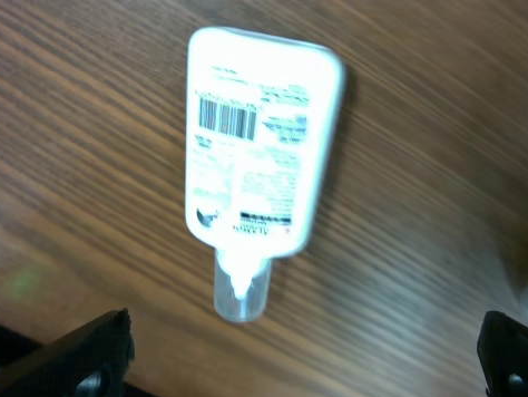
Q1. In this picture, how far from the camera is the white bottle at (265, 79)?
1) 0.29 m
2) 0.13 m
A1. 2

Q2. quick one: wrist camera frame, up or down for the fingers to point at the white bottle
1) down
2) up
A2. 2

Q3. Am I to the right of the white bottle, meaning I should slide left?
1) No
2) Yes
A3. 2

